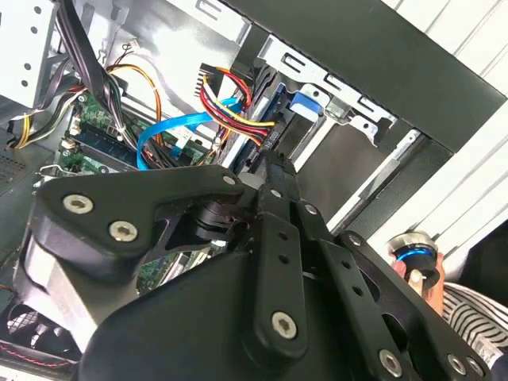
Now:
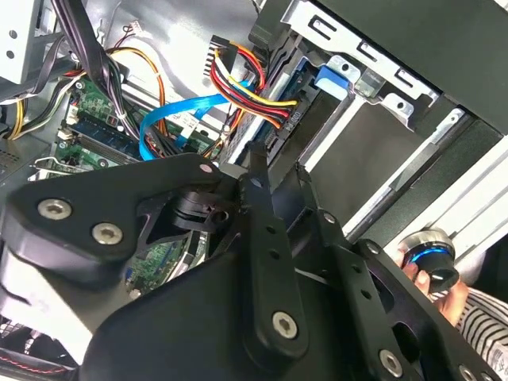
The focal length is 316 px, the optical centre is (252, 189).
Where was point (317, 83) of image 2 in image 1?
[291, 107]
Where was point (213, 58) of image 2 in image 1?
[202, 83]
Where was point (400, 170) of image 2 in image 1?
[367, 182]
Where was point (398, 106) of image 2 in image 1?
[364, 127]
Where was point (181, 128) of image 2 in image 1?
[176, 139]
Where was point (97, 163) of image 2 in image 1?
[98, 170]
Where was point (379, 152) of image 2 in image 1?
[356, 162]
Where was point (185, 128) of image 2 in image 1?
[180, 139]
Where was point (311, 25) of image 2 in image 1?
[283, 60]
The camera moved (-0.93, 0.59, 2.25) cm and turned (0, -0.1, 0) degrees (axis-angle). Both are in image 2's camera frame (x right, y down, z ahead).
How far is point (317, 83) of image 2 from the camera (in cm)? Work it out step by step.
Same point in image 1: (291, 107)
Lens distortion: small
Without the rotation = (291, 107) rotated by (0, 0.1, 0) degrees = (292, 107)
Parallax in x = 292 - 317 = -25 px
Pixels from centre = 292 - 252 = 40 px
Depth = (focal length × move right - pixels from centre × move ahead) / parallax = (316 × (-0.93) - 40 × 2.25) / (-25) = (-293.88 - 90) / (-25) = -383.88 / (-25) = 15.4 cm
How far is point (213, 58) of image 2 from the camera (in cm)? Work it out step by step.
Same point in image 1: (202, 83)
Lens distortion: small
Without the rotation = (202, 83) rotated by (0, 0.1, 0) degrees = (203, 83)
Parallax in y = 83 - 58 = 25 px
Pixels from centre = 83 - 189 = -106 px
Depth = (focal length × move down - pixels from centre × move ahead) / parallax = (316 × 0.59 - (-106) × 2.25) / 25 = (186.44 - (-238.5)) / 25 = 424.94 / 25 = 17.0 cm
